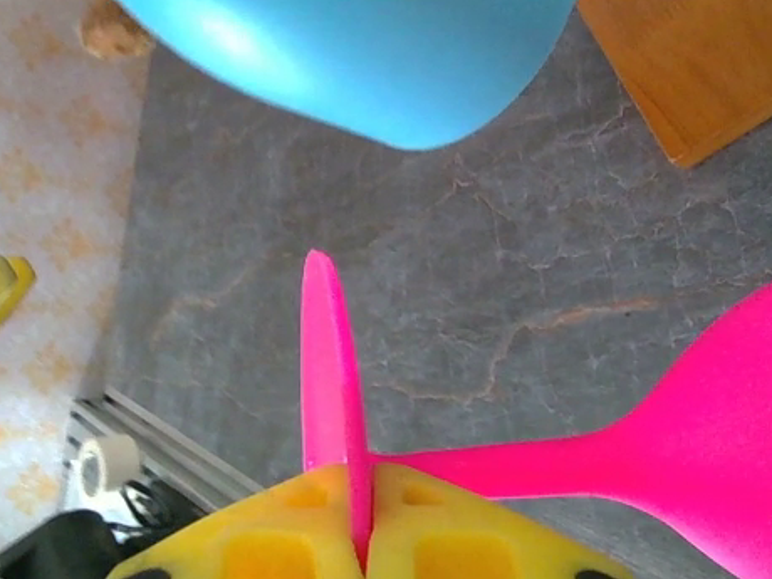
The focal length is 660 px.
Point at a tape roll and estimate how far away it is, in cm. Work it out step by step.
Location: (108, 459)
Endpoints: (104, 436), (111, 491)
Size in pixels = √((111 - 104)² + (491 - 436)²) = 55 px
Real size ≈ 5.3 cm
Distance = focal length · real size / size in pixels = 660 · 5.3 / 55 = 63.6 cm
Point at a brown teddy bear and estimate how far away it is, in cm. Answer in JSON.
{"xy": [113, 34], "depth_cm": 57.3}
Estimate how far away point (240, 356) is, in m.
0.534
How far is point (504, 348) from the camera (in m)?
0.359
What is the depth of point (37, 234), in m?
0.719
